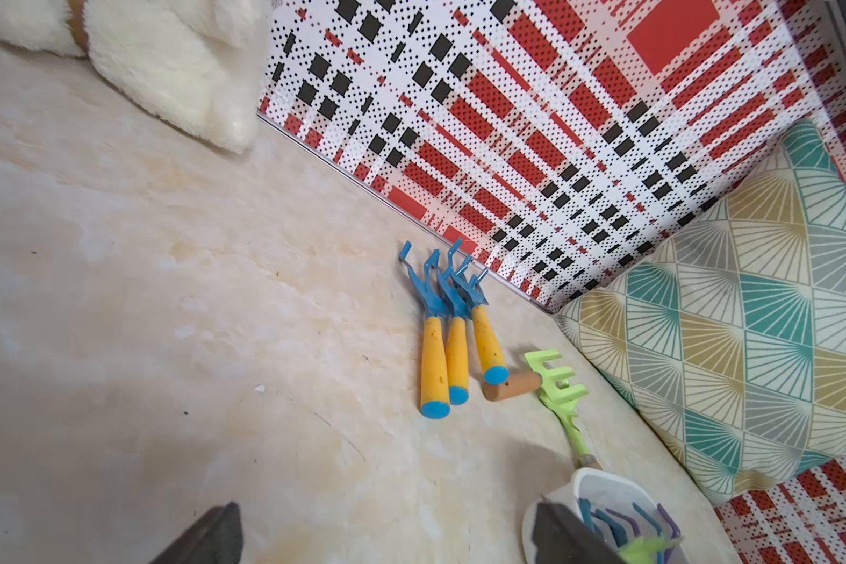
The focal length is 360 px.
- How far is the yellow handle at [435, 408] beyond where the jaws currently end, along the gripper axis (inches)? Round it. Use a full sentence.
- The yellow handle at [435, 408] lies ahead of the gripper tips, along the gripper axis, by 7 in.
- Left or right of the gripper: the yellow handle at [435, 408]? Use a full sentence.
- Compared with the jaws, the yellow handle at [435, 408] is off to the right.
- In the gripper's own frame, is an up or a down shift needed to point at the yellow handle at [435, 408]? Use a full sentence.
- In the gripper frame, the vertical direction toward the yellow handle at [435, 408] is down.
